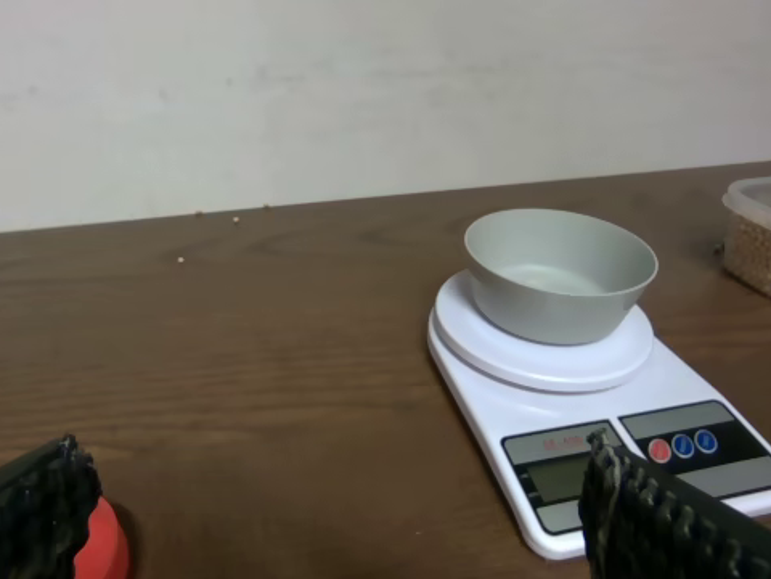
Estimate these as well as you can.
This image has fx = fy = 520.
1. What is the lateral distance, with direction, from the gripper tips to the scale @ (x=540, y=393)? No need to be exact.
My estimate is 12 centimeters to the right.
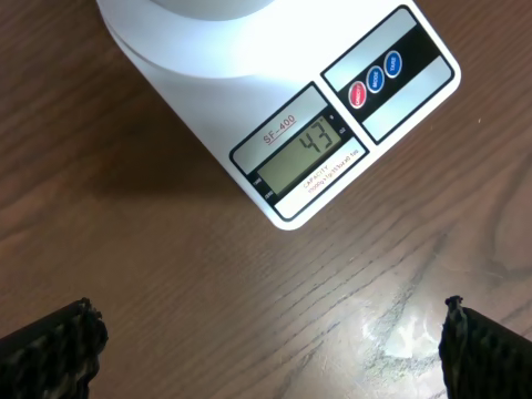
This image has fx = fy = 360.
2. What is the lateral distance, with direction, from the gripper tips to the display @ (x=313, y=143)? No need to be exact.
My estimate is 2 centimeters to the right.
